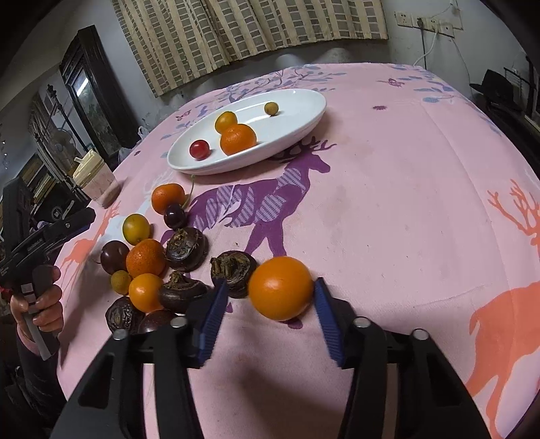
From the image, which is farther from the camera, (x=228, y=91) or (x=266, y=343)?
(x=228, y=91)

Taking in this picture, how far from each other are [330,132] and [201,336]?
26.2 cm

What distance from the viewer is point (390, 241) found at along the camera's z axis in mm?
131

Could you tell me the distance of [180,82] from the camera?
93.8 cm

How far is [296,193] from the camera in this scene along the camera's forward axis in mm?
190

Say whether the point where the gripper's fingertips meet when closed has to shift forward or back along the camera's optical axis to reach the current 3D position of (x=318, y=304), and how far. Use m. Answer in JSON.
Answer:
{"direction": "back", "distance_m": 0.024}

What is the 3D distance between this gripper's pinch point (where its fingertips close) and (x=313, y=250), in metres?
0.042

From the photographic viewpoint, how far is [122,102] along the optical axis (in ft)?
3.588

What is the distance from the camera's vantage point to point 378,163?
0.181 m

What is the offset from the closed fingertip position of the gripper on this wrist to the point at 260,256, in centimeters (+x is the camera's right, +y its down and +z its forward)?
(-1.0, -1.6, 3.2)

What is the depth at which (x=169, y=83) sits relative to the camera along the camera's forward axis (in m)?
0.914

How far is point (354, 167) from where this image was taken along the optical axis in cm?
18.7

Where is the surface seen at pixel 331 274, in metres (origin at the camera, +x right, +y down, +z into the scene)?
(0.040, 0.029, 0.133)

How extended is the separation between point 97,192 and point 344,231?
18.06 inches

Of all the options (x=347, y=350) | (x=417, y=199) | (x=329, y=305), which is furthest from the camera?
(x=417, y=199)

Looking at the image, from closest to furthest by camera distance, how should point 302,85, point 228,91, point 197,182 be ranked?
point 197,182 < point 302,85 < point 228,91

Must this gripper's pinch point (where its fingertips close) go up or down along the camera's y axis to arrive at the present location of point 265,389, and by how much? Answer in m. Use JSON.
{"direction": "down", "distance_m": 0.057}

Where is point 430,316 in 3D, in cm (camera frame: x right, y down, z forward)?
(9.6, 5.2, 9.0)

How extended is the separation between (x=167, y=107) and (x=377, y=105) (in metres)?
1.411

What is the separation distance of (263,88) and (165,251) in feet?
1.669

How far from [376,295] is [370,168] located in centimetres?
12.5

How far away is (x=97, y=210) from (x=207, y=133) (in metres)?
0.327

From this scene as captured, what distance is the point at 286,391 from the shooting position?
3.64 inches

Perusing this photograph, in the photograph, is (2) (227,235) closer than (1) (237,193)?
Yes

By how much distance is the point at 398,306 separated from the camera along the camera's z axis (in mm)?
103

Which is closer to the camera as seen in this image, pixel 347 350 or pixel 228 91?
pixel 347 350

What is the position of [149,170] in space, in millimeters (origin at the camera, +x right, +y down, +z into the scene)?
(-251, -123, 362)
